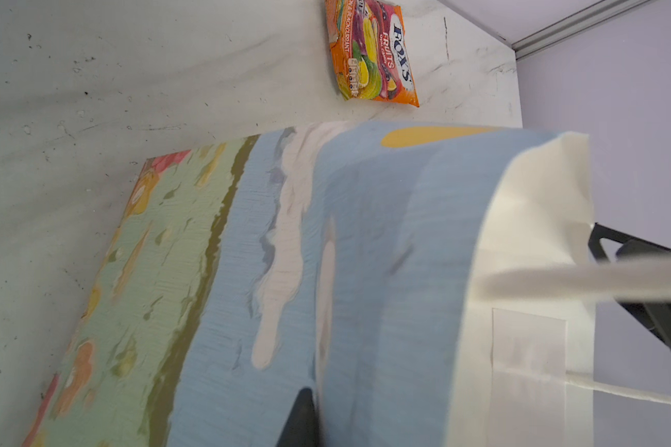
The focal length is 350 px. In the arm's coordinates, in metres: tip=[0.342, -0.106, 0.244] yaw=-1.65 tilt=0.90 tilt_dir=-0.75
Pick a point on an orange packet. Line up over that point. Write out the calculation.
Orange packet: at (366, 28)
Where the gripper would land: (151, 330)
Error right in the image: about 0.194 m
Error up in the image: about 0.313 m
Image right, in the arm's axes = (cos(yaw), sin(yaw)) = (cos(-1.65), sin(-1.65)) = (-0.079, -0.997)
Image up, in the arm's axes = (-sin(yaw), cos(yaw)) = (0.997, -0.079)
Move = error right * image right + error up * image up = 0.194 * (-0.079, -0.997) + 0.313 * (0.997, -0.079) = (0.297, -0.218) m
New position = tip + move = (0.342, -0.106) + (0.297, -0.218) = (0.639, -0.324) m
Length of the move = sqrt(0.297^2 + (-0.218)^2) = 0.368 m
Lined up before moving (within 0.02 m)? 0.368 >= 0.02, so no
